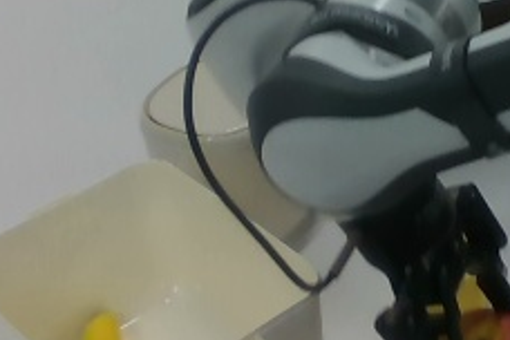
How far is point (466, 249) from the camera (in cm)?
95.5
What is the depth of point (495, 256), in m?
0.994
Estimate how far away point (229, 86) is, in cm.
84.5
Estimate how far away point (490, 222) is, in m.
0.997
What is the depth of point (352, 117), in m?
0.713
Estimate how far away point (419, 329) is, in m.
0.907
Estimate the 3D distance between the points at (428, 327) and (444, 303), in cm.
2.5
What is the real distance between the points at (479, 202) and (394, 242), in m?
0.110
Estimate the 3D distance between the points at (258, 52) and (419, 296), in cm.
21.2
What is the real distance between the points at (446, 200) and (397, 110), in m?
0.229
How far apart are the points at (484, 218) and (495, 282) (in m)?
0.050
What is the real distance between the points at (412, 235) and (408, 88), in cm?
22.6
